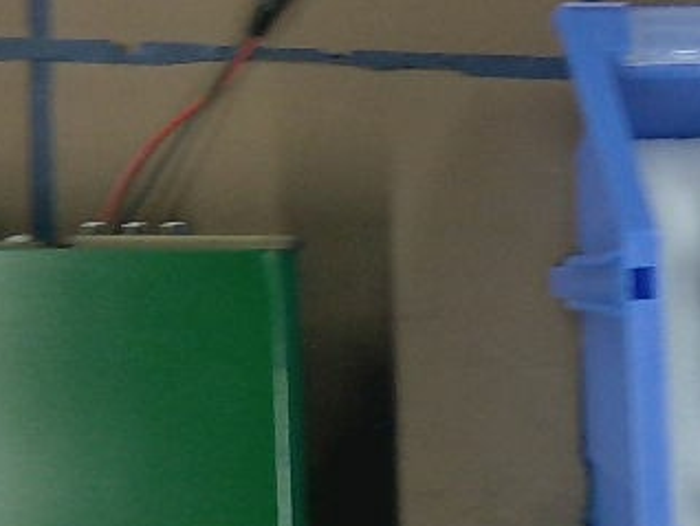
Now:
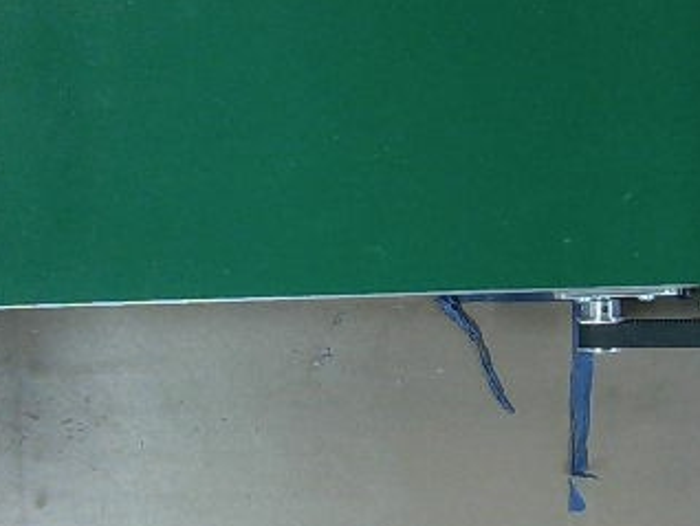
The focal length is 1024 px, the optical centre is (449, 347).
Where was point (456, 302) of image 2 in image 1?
out of view
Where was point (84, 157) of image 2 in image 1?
out of view
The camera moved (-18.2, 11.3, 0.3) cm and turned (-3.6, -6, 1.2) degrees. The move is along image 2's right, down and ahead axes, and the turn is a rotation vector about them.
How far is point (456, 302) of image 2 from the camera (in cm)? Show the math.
In image 1: out of view, so can't triangulate
Estimated depth: about 45.9 cm
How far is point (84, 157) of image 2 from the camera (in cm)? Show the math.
In image 1: out of view, so can't triangulate
Estimated depth: about 38.2 cm
